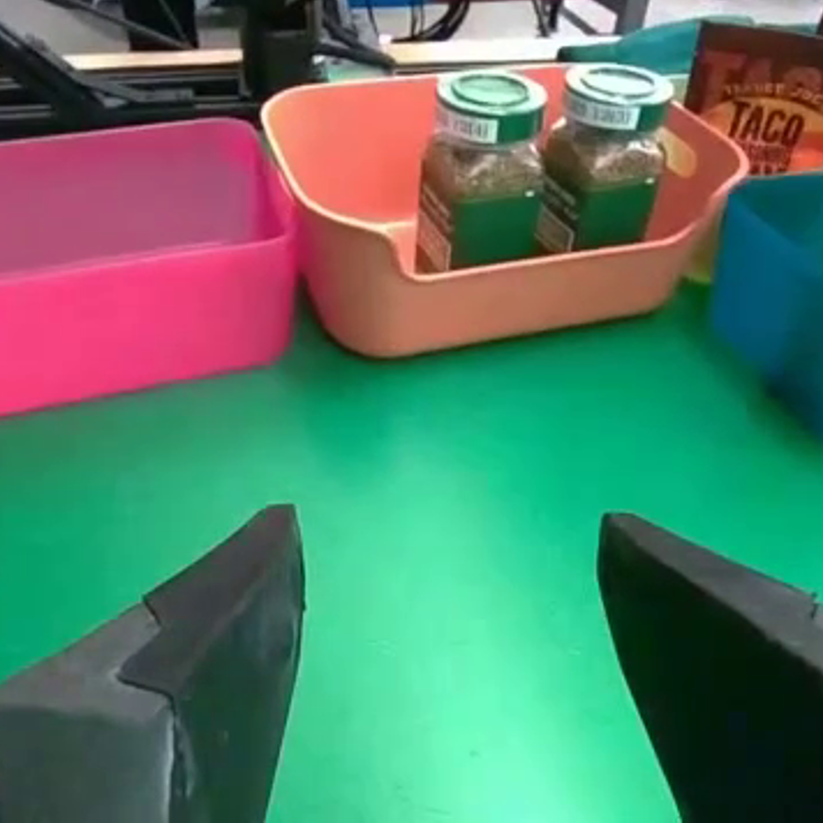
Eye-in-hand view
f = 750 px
### Answer with one object name: which is closer to the gripper's fingertips, the orange tray seen at [347, 130] or the green-lidded jar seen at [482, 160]?
the green-lidded jar

### To get the orange-brown sachet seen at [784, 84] to the horizontal middle of the wrist-camera image, which way does it need to be moved sideways?
left

